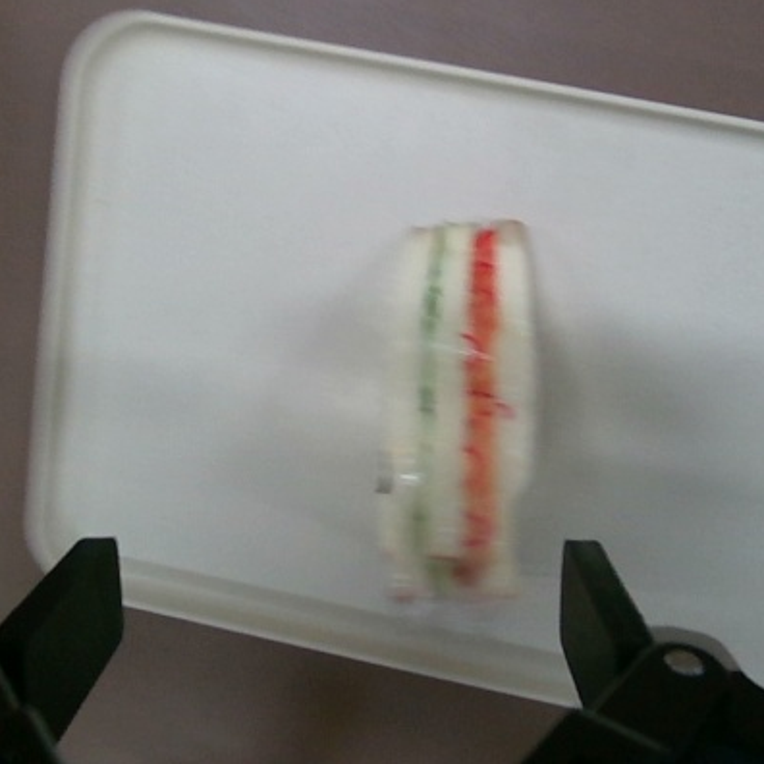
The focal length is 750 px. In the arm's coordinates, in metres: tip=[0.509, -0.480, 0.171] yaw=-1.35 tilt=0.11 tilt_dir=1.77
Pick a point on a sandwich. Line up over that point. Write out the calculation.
Sandwich: pixel (460, 408)
Going straight down, the gripper lands at: (397, 413)
Gap right in the picture ≈ 0.022 m
Gap up in the picture ≈ 0.002 m
Picture right, in the arm's axes = (cos(yaw), sin(yaw)) = (cos(-1.35), sin(-1.35)) = (0.219, -0.976)
Picture up, in the arm's axes = (-sin(yaw), cos(yaw)) = (0.976, 0.219)
Move = gap right × picture right + gap up × picture up = 0.022 × (0.219, -0.976) + 0.002 × (0.976, 0.219) = (0.007, -0.021) m
Target = tip + move = (0.509, -0.480) + (0.007, -0.021) = (0.516, -0.501) m
Length of the move = √(0.007² + (-0.021)²) = 0.022 m
Lined up to begin with (within 0.02 m)? 0.022 ≥ 0.02, so no
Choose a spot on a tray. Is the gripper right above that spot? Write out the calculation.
Tray: pixel (207, 186)
Going straight down, the gripper lands at: (397, 413)
Gap right in the picture ≈ -0.089 m
Gap up in the picture ≈ 0.079 m
Picture right, in the arm's axes = (cos(yaw), sin(yaw)) = (cos(-1.35), sin(-1.35)) = (0.219, -0.976)
Picture up, in the arm's axes = (-sin(yaw), cos(yaw)) = (0.976, 0.219)
Move = gap right × picture right + gap up × picture up = -0.089 × (0.219, -0.976) + 0.079 × (0.976, 0.219) = (0.058, 0.104) m
Target = tip + move = (0.509, -0.480) + (0.058, 0.104) = (0.567, -0.376) m
Length of the move = √(0.058² + 0.104²) = 0.119 m
Lined up (within 0.02 m)? 0.119 ≥ 0.02, so no
